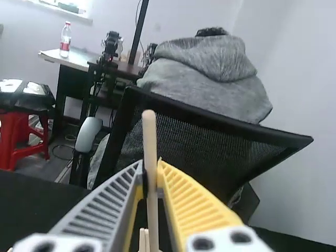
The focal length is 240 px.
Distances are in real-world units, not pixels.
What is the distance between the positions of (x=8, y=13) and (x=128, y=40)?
2.736 ft

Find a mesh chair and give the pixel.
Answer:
[210, 152]

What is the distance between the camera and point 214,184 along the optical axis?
64.6 centimetres

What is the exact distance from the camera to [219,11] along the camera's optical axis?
5.325 feet

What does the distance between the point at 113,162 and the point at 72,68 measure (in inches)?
44.73

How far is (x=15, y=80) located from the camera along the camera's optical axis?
1322 mm

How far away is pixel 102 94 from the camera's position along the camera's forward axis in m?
1.163

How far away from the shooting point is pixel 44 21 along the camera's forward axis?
1.622 m

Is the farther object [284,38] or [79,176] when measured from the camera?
[284,38]

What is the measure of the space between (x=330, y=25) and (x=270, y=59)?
39.7 centimetres

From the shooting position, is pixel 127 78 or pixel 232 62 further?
pixel 127 78

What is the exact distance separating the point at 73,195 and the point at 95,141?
1.208 feet

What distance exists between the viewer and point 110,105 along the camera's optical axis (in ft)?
3.859

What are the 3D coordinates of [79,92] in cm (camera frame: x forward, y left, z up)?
(160.4, 55.5, 20.1)

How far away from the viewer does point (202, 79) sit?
65.5 centimetres

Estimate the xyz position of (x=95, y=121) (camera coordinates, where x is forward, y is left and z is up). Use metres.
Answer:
(0.816, 0.229, 0.005)

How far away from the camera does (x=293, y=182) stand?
1.021 metres

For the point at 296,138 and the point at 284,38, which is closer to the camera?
the point at 296,138
